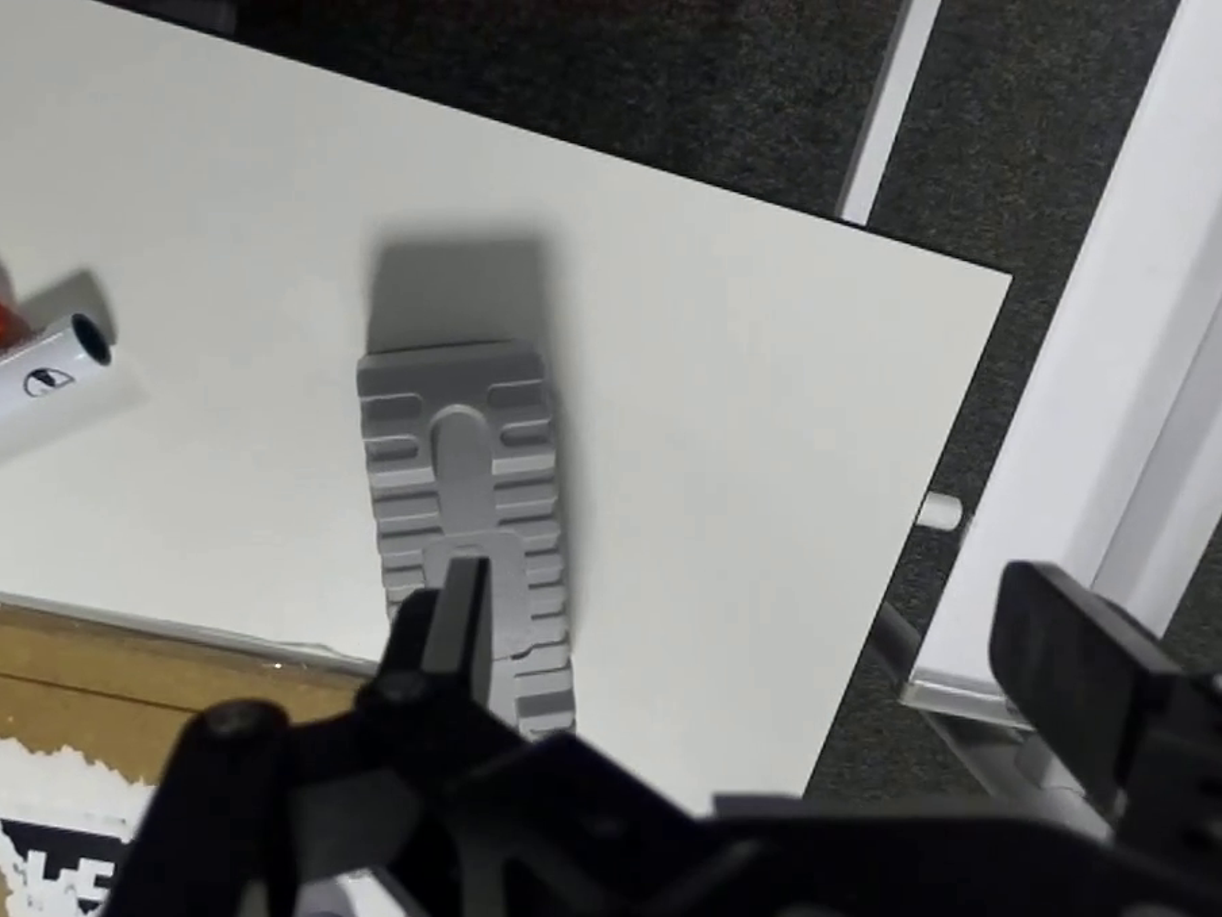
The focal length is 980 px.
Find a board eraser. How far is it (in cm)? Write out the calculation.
Pixel: (458, 433)
Endpoints: (380, 553), (561, 534)
Apparent size = √((561 − 380)² + (553 − 534)²) = 182 px
Real size ≈ 5.1 cm
Depth = focal length × real size ÷ apparent size = 980 × 5.1 ÷ 182 = 27.5 cm
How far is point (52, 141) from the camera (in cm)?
27.8
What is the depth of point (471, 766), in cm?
10.1
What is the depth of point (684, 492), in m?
0.330
